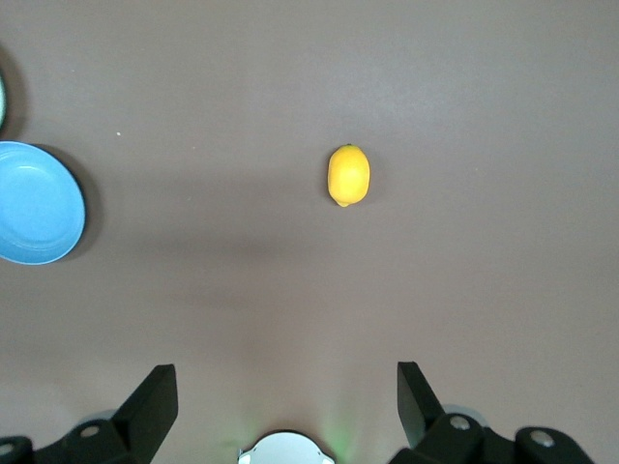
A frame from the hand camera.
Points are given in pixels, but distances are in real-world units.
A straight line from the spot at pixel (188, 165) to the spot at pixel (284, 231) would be 18.5 cm long.
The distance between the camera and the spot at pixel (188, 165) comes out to 58.9 cm.
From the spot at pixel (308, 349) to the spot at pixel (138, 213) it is 37.3 cm.
